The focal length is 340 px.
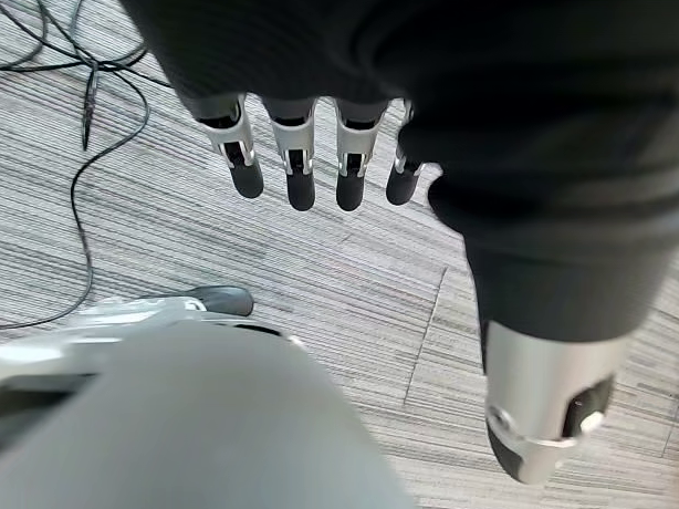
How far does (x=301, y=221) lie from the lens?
0.565m

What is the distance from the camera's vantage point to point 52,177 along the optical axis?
47.2 centimetres

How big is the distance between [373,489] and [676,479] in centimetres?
130.4

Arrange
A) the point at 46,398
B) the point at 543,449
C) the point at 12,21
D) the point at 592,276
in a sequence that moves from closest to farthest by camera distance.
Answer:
1. the point at 592,276
2. the point at 543,449
3. the point at 46,398
4. the point at 12,21

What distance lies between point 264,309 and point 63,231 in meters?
0.283

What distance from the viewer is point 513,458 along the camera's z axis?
0.078 m

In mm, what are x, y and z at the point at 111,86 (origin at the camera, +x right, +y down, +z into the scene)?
(-307, -224, 493)

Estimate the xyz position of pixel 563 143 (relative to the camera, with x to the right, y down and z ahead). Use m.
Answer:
(0.028, -0.014, 0.043)

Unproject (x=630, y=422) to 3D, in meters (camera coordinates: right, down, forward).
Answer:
(0.725, 0.417, 0.812)

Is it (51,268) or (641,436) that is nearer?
(51,268)

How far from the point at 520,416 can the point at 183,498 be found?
0.080 meters

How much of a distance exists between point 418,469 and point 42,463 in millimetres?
695

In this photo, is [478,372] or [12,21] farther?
[478,372]

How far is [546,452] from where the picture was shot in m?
0.071

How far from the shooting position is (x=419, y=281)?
0.633 m

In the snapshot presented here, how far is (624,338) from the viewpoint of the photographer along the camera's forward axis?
2.29 inches

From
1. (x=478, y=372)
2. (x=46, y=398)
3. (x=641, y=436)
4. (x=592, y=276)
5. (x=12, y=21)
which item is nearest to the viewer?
(x=592, y=276)

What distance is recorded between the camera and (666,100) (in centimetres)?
3.9

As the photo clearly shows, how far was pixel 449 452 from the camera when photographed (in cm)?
65.7

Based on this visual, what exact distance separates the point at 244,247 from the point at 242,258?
17mm

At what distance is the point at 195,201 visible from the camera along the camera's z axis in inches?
20.60

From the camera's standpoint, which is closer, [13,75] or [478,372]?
[13,75]

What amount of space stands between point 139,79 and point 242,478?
1.864 feet
